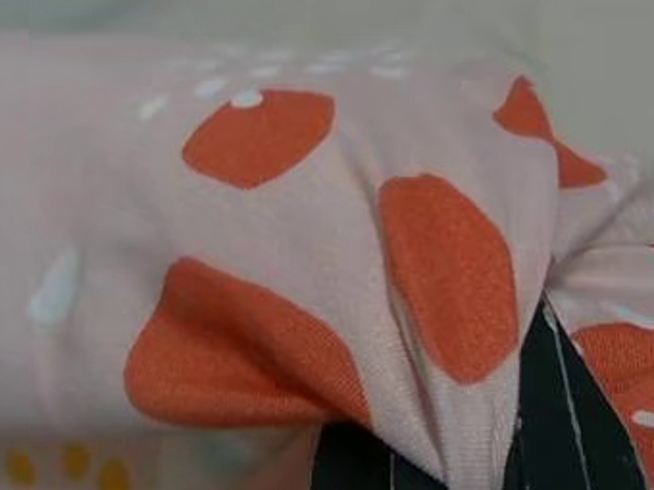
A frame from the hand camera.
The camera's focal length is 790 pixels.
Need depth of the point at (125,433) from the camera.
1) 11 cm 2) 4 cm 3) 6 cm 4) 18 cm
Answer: 1)
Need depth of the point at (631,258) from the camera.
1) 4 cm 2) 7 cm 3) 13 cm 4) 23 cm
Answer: 3)
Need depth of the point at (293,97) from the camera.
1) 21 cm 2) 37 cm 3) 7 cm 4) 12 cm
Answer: 4)
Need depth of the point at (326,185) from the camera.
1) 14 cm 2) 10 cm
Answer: 2)
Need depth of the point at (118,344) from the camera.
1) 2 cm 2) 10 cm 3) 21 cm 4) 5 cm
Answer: 2)
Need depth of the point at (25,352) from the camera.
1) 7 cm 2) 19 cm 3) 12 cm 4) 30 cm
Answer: 3)
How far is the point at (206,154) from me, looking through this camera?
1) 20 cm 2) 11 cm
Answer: 2)
